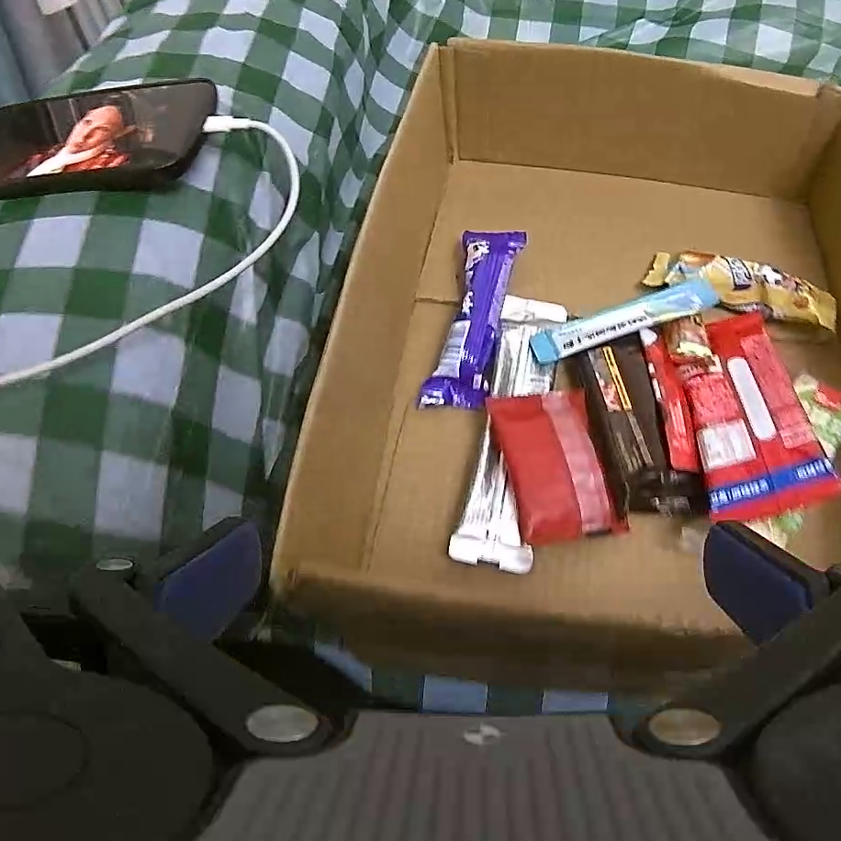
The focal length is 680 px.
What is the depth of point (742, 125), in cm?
41.7
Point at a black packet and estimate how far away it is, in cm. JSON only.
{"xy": [625, 427], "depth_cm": 34.2}
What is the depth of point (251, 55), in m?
0.384
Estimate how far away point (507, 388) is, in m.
0.361
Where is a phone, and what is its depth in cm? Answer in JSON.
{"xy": [120, 137], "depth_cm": 30.0}
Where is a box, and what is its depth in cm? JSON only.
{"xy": [621, 158], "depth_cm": 46.1}
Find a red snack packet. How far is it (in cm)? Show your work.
Pixel: (554, 468)
Opposite edges: (534, 395), (576, 537)
Apparent span = √((576 - 534)² + (537 - 395)²) = 148 px
True span ≈ 7.5 cm
Distance = focal length × true span / apparent span = 680 × 7.5 / 148 = 34.5 cm
